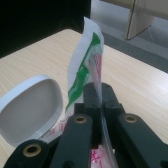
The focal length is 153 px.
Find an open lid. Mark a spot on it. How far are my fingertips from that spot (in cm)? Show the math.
Where the fingertips would meet: pixel (93, 92), depth: about 11.2 cm
Open lid: pixel (27, 106), depth: about 15.5 cm
Ahead = object depth - fingertip depth = 15.5 - 11.2 = 4.3 cm
Right of the fingertips: about -6.4 cm
Down from the fingertips: about 1.7 cm
Straight-line distance = sqrt(ahead^2 + right^2 + down^2) = sqrt(4.3^2 + (-6.4)^2 + 1.7^2) = 7.9 cm
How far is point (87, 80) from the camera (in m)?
0.127
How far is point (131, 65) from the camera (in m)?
0.438
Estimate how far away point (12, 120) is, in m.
0.146
